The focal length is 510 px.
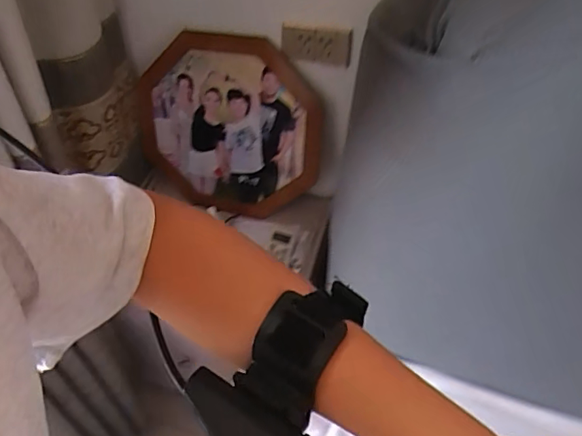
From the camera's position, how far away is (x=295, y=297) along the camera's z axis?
25.3 centimetres

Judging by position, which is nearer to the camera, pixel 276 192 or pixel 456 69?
pixel 456 69

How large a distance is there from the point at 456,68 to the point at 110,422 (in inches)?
34.16

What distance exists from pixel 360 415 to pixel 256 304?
69mm

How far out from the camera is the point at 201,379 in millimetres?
264

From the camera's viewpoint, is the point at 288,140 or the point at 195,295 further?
the point at 288,140

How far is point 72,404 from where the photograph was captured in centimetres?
84.7

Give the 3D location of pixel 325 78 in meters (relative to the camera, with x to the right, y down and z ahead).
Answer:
(0.055, -0.232, 0.847)

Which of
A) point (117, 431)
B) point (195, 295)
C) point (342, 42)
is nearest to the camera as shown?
point (195, 295)

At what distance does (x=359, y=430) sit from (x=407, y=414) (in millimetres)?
26

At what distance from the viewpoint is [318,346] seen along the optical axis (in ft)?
0.79

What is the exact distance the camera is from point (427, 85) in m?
0.61

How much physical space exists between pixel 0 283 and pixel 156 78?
82.4 cm

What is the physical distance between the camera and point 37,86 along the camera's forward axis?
2.149 ft

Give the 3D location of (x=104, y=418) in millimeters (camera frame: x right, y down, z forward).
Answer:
(-354, 378, 951)

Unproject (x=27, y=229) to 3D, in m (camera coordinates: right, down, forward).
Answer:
(-0.119, 0.005, 0.219)

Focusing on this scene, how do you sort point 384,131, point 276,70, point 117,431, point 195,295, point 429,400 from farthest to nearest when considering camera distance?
point 117,431
point 276,70
point 384,131
point 195,295
point 429,400

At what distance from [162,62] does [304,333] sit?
81.4 cm

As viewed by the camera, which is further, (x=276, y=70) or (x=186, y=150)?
(x=186, y=150)

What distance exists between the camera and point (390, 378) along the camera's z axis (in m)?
0.24

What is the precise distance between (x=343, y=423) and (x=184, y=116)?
84.8cm

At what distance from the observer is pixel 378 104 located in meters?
0.68

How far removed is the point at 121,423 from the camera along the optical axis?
1022 millimetres
